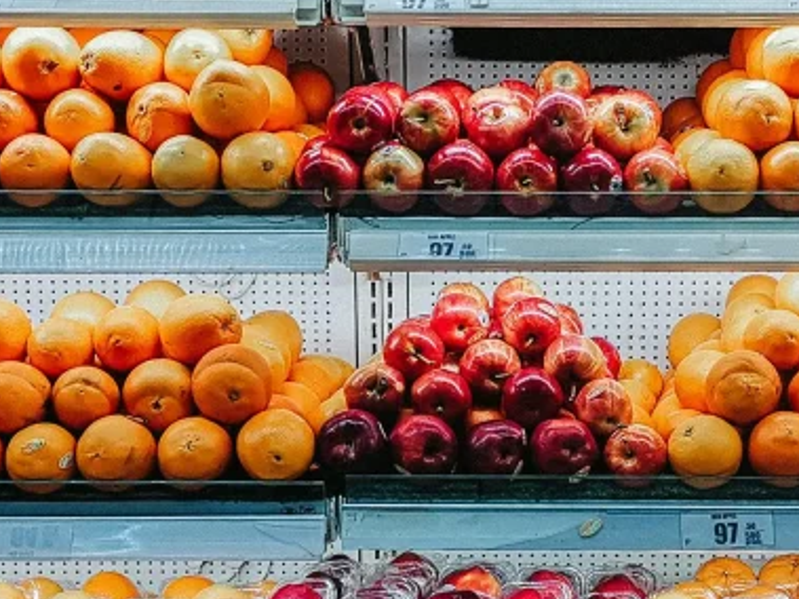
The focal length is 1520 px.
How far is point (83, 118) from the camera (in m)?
2.090
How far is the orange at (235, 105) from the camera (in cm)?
204.1
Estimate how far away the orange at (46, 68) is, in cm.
211.1
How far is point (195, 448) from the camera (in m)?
2.104
